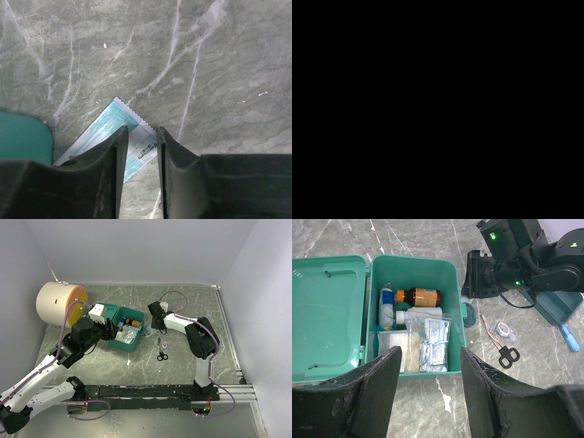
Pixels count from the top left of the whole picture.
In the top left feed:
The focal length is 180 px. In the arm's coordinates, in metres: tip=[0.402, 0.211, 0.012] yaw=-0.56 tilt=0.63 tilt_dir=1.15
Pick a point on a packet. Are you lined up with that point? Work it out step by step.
Packet: pixel (105, 127)
Spot straight below the gripper: (146, 127)
Error right in the picture ≈ -0.034 m
Error up in the picture ≈ -0.002 m
Picture right, in the arm's axes = (cos(yaw), sin(yaw)) = (cos(-0.56), sin(-0.56)) = (0.847, -0.531)
Picture up, in the arm's axes = (-sin(yaw), cos(yaw)) = (0.531, 0.847)
Move = error right × picture right + error up × picture up = -0.034 × (0.847, -0.531) + (-0.002) × (0.531, 0.847) = (-0.030, 0.016) m
Target = tip + move = (0.402, 0.211) + (-0.030, 0.016) = (0.372, 0.227) m
Length of the move = √((-0.030)² + 0.016²) = 0.034 m
Lined up (within 0.02 m)? 0.034 ≥ 0.02, so no
